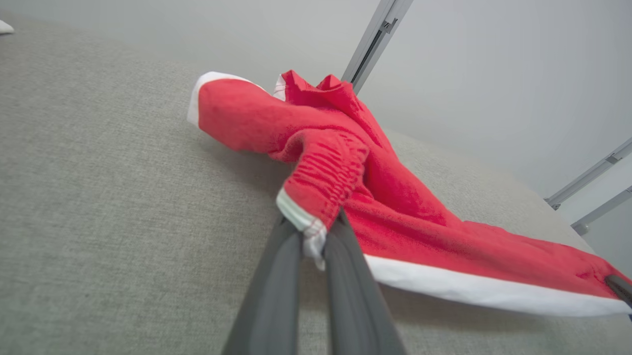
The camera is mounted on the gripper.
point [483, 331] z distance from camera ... 18.6 cm.
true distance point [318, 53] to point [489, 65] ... 47.6 cm.
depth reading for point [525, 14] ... 56.7 cm.
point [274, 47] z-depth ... 57.9 cm.
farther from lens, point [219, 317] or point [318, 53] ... Point [318, 53].
